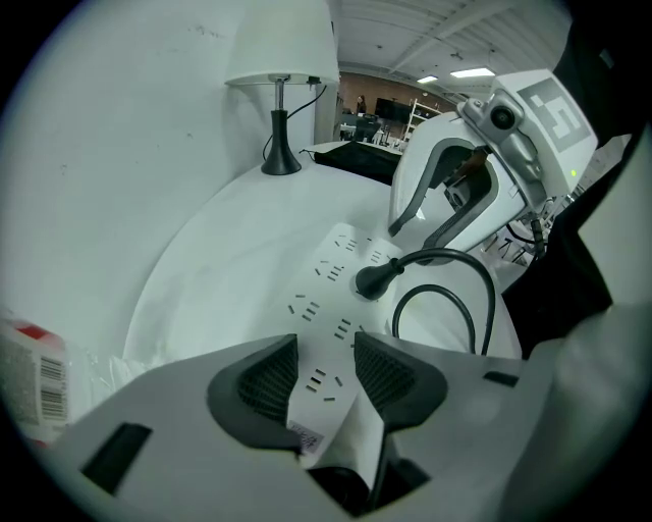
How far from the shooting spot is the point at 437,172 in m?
0.103

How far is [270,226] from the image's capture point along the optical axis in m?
0.209

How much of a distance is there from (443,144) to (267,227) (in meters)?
0.214

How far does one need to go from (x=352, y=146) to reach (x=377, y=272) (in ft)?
1.906

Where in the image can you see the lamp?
[281, 82]

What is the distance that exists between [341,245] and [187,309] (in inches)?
7.18

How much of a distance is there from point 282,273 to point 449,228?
0.515 feet

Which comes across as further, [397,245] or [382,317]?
[397,245]

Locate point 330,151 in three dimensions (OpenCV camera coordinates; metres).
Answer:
(0.014, -0.350, 0.424)

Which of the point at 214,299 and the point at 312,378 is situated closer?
the point at 312,378

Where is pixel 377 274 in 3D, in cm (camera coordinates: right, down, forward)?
(4.0, 1.0, 11.5)

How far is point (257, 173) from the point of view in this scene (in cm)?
31.2

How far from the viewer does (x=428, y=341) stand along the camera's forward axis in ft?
0.444

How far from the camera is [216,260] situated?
168 millimetres

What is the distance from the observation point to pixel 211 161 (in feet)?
0.712

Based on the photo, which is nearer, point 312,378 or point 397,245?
point 312,378

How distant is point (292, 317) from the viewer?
114mm

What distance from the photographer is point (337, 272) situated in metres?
0.142
